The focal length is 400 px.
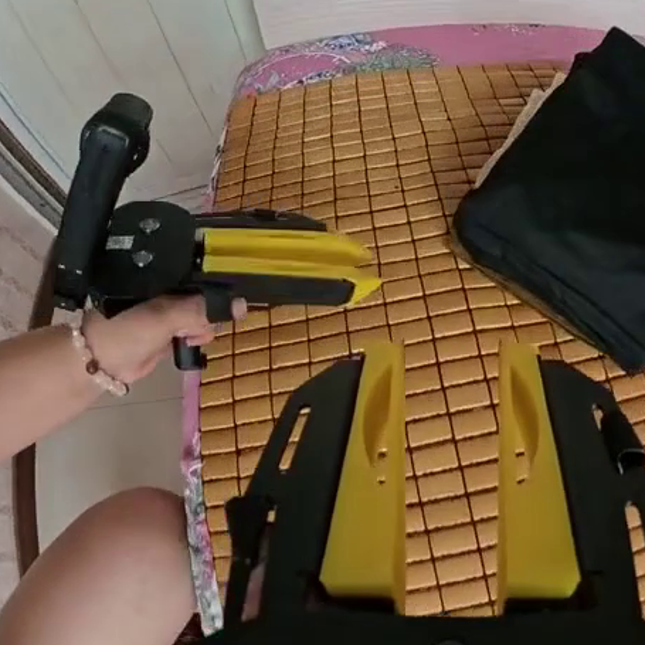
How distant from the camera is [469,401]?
321 mm

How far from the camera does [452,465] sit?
30.3 cm

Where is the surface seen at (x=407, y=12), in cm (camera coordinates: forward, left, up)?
(62.7, -11.6, 59.5)

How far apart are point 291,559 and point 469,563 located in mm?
275

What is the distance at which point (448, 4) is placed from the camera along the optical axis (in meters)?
0.601

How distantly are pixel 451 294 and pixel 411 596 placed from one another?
274mm

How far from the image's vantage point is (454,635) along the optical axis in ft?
0.136

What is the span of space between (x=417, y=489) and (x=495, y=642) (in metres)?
0.285

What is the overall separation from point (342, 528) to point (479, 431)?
0.278 metres

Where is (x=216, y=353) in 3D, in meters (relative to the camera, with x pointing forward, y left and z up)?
(0.403, 0.108, -0.030)

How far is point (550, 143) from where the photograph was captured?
12.59 inches

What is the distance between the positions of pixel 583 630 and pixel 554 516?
0.081 feet

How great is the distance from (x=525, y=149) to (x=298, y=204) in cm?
25.7

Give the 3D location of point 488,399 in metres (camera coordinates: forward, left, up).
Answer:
(0.317, -0.141, -0.066)

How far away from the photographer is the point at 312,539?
0.067m

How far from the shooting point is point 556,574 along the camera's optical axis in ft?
0.161

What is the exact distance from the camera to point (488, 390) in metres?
0.321

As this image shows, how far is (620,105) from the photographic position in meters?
0.317
